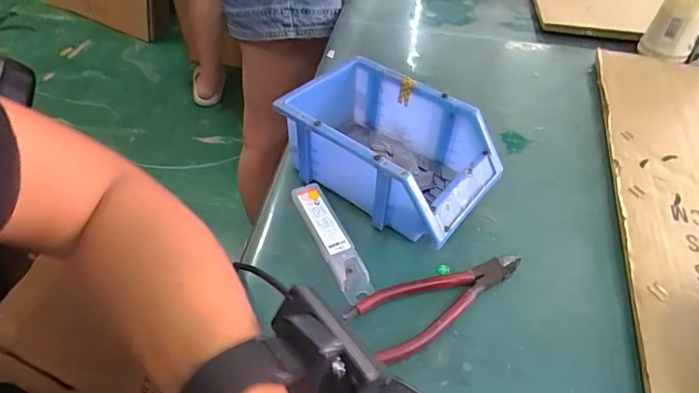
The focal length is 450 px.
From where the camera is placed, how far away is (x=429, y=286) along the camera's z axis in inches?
13.85

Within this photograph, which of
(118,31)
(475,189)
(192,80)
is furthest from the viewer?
(118,31)

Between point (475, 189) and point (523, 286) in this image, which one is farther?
point (475, 189)

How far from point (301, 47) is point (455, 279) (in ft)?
1.563

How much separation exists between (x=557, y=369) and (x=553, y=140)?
262 mm

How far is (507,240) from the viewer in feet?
1.275

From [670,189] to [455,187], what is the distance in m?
0.228

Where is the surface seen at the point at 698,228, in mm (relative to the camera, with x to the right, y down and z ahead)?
(319, 29, 395)

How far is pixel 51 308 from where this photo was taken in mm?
590

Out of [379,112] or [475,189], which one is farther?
[379,112]

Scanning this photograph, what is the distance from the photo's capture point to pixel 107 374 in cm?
61.2

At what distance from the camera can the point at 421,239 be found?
384 millimetres

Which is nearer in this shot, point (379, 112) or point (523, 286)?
point (523, 286)

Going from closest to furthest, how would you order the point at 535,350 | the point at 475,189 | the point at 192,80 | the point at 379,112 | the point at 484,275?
the point at 535,350 < the point at 484,275 < the point at 475,189 < the point at 379,112 < the point at 192,80

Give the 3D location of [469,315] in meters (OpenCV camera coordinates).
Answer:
(0.092, 0.091, 0.339)

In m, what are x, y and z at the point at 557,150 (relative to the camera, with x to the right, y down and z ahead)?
(0.220, -0.048, 0.468)

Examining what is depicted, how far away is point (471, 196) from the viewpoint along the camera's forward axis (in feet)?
1.264

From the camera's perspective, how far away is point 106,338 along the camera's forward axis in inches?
23.96

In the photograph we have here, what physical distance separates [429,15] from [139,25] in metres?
1.744

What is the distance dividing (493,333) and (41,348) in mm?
569

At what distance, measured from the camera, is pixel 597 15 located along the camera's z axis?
2.822 ft

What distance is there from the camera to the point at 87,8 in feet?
7.056

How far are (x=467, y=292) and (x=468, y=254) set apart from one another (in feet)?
0.150
